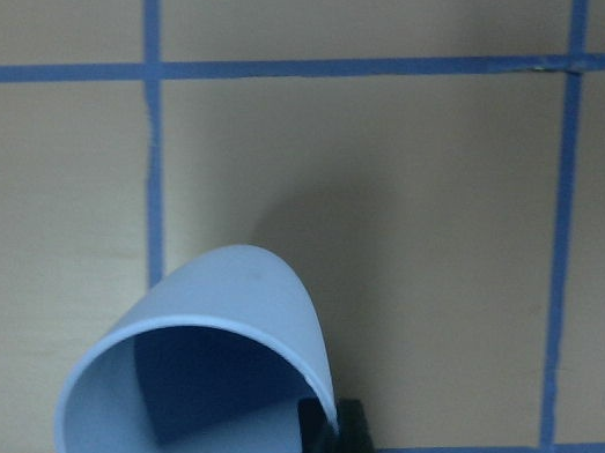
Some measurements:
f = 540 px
The point at (242, 255) to the point at (314, 50), how far in centimeters?
Answer: 14.3 centimetres
the depth at the point at (78, 231) in centimeters?
Answer: 31.5 centimetres
Please determine how far apart the point at (398, 183) and the point at (385, 264) are. Use centimeters.
Answer: 4.9 centimetres
Is the point at (242, 255) farther from the camera than the point at (314, 50)? Yes or no?
Answer: No
How far away does the point at (175, 176) sit from the point where this was shot in centimeters?
Answer: 31.4 centimetres
